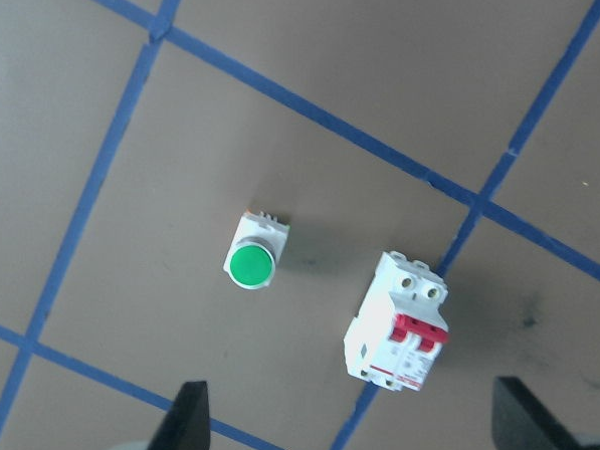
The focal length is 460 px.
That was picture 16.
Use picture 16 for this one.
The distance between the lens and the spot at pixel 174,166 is 31 centimetres.
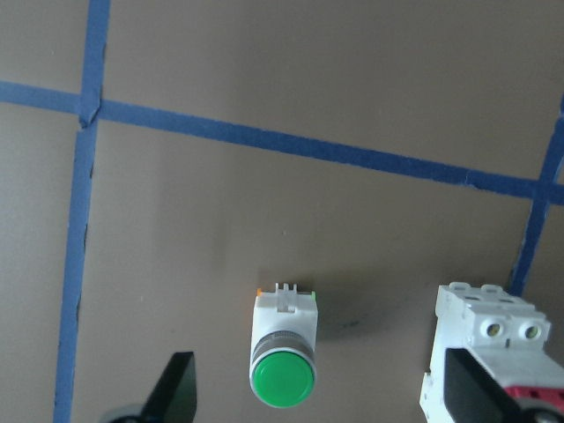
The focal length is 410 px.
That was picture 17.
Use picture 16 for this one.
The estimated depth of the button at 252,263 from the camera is 26 centimetres.
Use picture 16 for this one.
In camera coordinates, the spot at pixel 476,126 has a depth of 30 centimetres.
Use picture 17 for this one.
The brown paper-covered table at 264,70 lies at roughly 20 centimetres from the camera.
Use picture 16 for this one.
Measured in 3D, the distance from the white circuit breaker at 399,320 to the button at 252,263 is 9 centimetres.
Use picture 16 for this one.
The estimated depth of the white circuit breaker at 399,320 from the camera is 26 centimetres.
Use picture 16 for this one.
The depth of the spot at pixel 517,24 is 29 centimetres.
